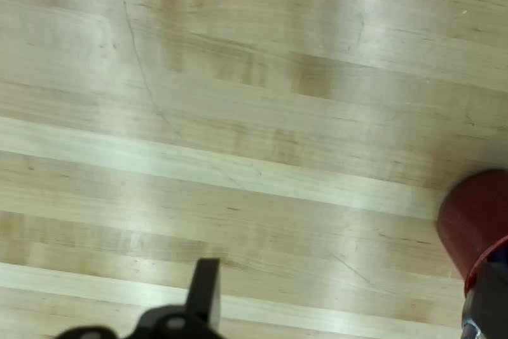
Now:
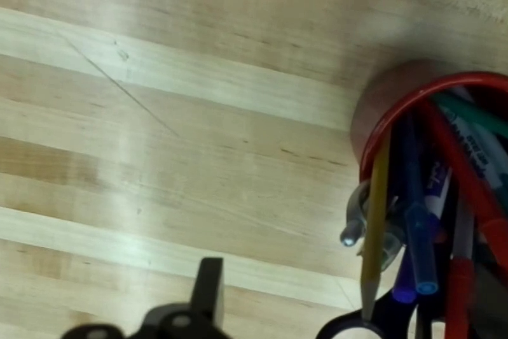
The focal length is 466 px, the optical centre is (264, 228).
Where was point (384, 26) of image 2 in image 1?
[469, 146]
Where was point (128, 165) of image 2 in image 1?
[253, 250]
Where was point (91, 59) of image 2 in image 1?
[231, 177]
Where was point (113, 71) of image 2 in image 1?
[248, 184]
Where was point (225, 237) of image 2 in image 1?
[328, 298]
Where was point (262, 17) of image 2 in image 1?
[372, 143]
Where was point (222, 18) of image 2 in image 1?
[340, 145]
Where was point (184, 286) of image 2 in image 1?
[289, 334]
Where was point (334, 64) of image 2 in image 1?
[427, 173]
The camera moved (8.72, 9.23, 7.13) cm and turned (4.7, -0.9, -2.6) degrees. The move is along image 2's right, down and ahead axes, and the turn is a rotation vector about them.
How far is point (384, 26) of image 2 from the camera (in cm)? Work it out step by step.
In image 1: (469, 146)
Lens distortion: small
Corrected for the turn = (469, 146) rotated by (-4.7, 0.9, 2.6) degrees = (478, 194)
Parallax in y = 194 − 26 = 168 px
Pixels from centre = 194 − 228 = -34 px
Depth = (focal length × move down − pixels from centre × move ahead) ÷ parallax = (466 × 9.23 − (-34) × 7.13) ÷ 168 = (4301.18 − (-242.42)) ÷ 168 = 4543.6 ÷ 168 = 27.0 cm
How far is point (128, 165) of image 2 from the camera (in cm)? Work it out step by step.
In image 1: (253, 250)
Lens distortion: small
Corrected for the turn = (253, 250) rotated by (-4.7, 0.9, 2.6) degrees = (258, 288)
Parallax in x = 258 − 128 = 130 px
Pixels from centre = 258 − 264 = -6 px
Depth = (focal length × move right − pixels from centre × move ahead) ÷ parallax = (466 × 8.72 − (-6) × 7.13) ÷ 130 = (4063.52 − (-42.78)) ÷ 130 = 4106.3 ÷ 130 = 31.6 cm
